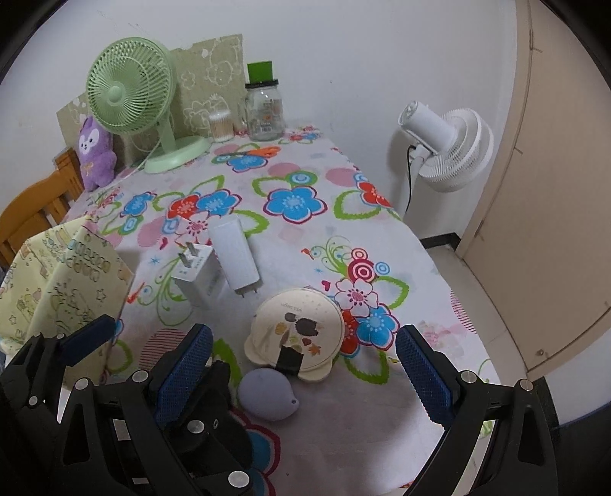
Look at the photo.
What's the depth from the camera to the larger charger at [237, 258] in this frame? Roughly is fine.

About 7 in from the camera.

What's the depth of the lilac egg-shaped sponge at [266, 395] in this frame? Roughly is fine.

About 6 in from the camera.

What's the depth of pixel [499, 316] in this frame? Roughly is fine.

About 36 in from the camera.

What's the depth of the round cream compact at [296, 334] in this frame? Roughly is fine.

About 7 in from the camera.

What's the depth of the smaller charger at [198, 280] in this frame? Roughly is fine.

About 7 in from the camera.

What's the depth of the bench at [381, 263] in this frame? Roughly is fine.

About 9 in from the camera.

